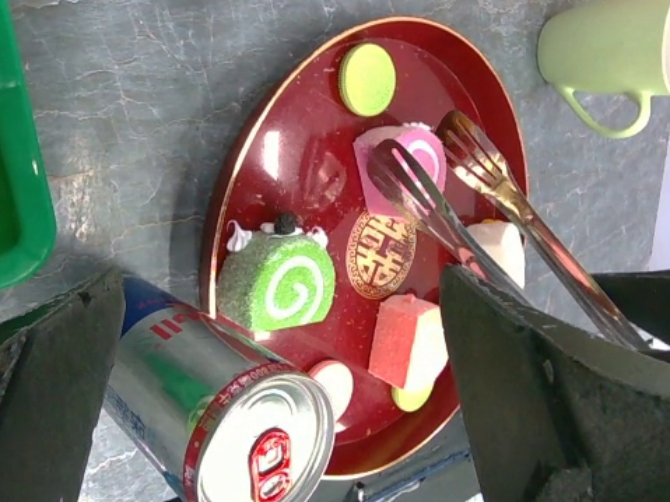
### Are both of these false from the camera's view: 'the green mug at pixel (628, 44) is left of the gripper' and 'the gripper is right of the green mug at pixel (628, 44)'?
[1] no
[2] yes
2

### To get the green mug at pixel (628, 44) centred in the shot as soon as possible, should the camera turn right or left?
[1] left
[2] right
2

